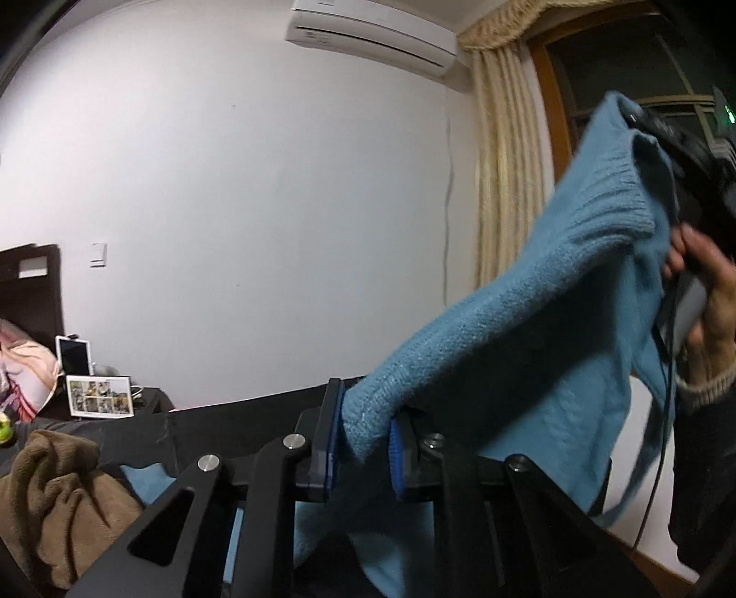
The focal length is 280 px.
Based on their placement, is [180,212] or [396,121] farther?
[396,121]

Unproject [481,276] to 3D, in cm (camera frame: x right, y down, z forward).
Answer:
(52.9, -16.5, 117.3)

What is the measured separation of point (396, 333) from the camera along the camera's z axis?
4.108 ft

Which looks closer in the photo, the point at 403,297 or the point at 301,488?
the point at 301,488

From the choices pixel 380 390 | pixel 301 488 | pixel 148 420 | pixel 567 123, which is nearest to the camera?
pixel 301 488

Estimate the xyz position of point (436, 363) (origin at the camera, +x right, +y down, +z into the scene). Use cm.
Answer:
(2.3, 1.6, 8.5)

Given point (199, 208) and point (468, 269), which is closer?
point (199, 208)

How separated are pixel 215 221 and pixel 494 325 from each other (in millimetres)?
1076

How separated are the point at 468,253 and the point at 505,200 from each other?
0.357m

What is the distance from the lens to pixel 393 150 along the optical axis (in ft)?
3.596

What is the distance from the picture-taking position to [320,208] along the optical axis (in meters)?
1.042

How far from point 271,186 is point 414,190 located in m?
0.616

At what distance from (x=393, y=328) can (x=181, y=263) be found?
3.020ft

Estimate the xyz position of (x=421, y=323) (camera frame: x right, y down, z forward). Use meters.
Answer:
(0.271, 0.048, 1.289)

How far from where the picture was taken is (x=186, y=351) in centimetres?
94.4

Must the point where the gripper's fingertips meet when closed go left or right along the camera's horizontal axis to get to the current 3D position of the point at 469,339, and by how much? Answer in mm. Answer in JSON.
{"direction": "right", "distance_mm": 33}

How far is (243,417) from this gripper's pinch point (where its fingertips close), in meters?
0.481

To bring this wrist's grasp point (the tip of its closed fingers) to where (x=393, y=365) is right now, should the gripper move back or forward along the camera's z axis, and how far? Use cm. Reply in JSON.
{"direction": "back", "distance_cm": 4.1}

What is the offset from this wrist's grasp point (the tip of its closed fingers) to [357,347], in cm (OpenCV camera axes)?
(-2.3, 11.3, 106.5)

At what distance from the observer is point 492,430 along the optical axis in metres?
0.130

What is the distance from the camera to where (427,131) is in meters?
1.134

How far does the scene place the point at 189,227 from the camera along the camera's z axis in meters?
0.879

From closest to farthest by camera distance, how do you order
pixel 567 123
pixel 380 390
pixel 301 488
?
pixel 301 488 → pixel 380 390 → pixel 567 123

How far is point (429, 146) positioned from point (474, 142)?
0.247 meters

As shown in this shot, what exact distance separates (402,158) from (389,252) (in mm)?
441

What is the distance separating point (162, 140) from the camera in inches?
29.63

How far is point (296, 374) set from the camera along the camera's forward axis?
3.668 feet
